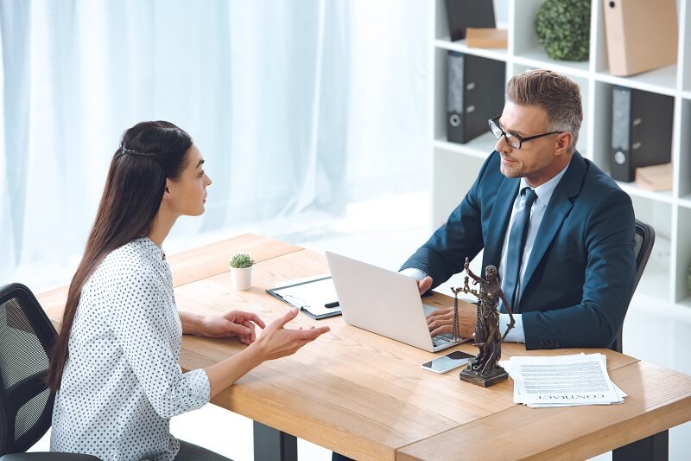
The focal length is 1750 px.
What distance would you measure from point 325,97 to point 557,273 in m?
4.49

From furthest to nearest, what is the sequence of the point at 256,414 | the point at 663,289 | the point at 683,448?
the point at 663,289 → the point at 683,448 → the point at 256,414

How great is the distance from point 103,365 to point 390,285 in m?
0.66

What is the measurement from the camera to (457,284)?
285 inches

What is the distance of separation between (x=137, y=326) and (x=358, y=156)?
18.4 ft

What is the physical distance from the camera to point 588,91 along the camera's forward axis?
7549 millimetres

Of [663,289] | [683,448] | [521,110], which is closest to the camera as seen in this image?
[521,110]

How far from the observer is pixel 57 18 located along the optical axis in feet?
23.1

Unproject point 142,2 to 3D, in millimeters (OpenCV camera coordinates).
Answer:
(-865, -973, 7477)

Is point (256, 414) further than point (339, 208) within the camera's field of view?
No

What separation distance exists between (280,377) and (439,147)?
4.35 m

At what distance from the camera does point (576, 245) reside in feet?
14.0

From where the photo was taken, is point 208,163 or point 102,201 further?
point 208,163

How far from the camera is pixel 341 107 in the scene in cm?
881

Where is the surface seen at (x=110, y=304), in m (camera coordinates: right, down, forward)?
(-0.48, 0.15, 3.57)

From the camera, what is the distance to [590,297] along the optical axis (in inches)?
160

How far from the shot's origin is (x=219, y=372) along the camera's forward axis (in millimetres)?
3628

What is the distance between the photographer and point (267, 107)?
834cm

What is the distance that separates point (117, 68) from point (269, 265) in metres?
2.87

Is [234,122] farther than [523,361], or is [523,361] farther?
[234,122]

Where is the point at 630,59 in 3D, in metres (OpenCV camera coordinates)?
(1.10, -0.66, 6.78)

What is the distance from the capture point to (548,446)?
127 inches

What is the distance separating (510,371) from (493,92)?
4396 millimetres
